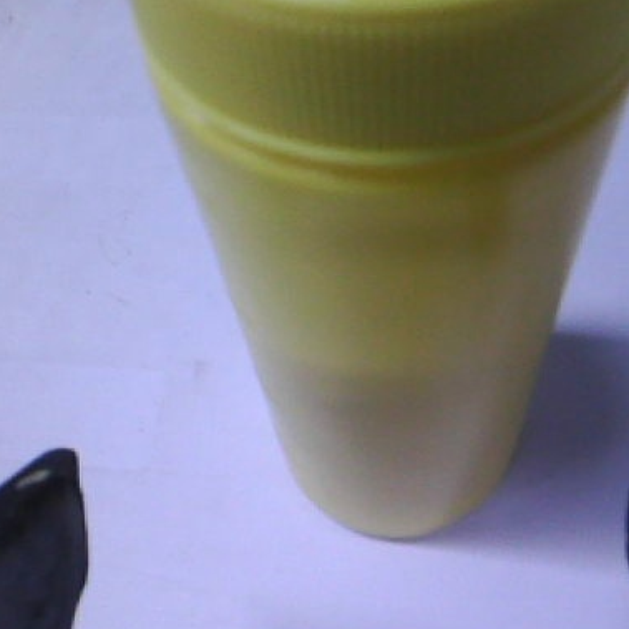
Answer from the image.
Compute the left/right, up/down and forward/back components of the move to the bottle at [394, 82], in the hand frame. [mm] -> 1 millimeter right, then 60 millimeters up, then 6 millimeters back
